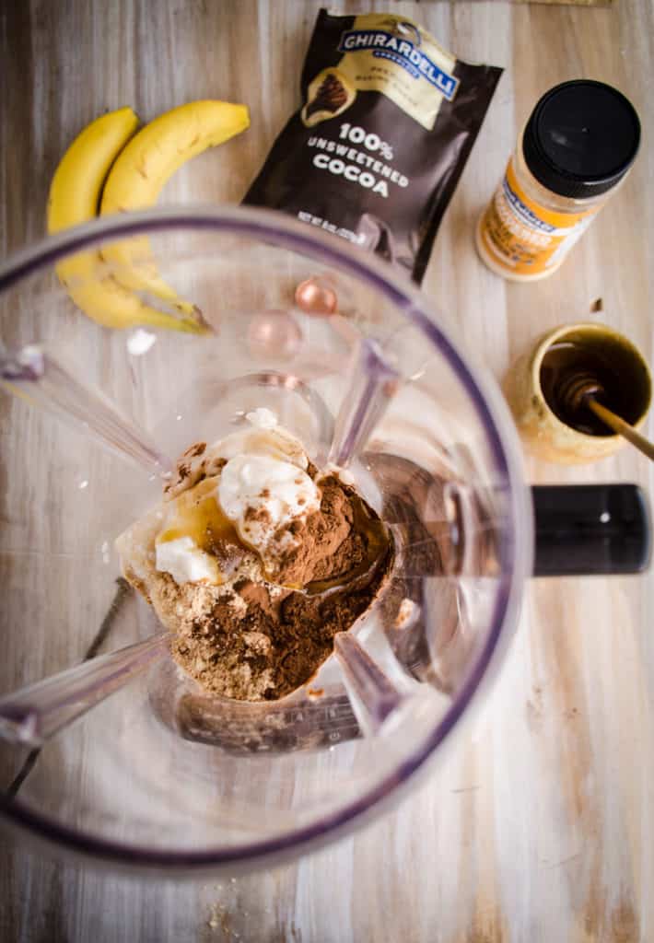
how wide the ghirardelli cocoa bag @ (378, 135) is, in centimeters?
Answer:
Best guess: 12.3 cm.
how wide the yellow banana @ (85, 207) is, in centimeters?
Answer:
Best guess: 3.4 cm.
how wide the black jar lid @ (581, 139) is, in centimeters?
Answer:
Best guess: 7.4 cm.
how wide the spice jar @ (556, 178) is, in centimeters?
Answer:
Best guess: 6.3 cm.
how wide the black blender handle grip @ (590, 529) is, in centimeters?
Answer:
Best guess: 4.3 cm.
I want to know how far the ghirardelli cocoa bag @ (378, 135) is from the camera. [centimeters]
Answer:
Roughly 68.3 cm.
